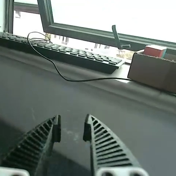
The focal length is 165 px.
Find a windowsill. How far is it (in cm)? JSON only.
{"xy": [140, 93], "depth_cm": 29.3}
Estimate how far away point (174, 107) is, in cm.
27.2
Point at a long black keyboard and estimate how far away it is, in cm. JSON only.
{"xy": [45, 48], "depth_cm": 37.3}
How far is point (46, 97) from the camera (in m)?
0.46
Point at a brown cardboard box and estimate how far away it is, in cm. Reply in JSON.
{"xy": [158, 70], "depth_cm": 27.3}
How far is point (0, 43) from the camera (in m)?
0.43
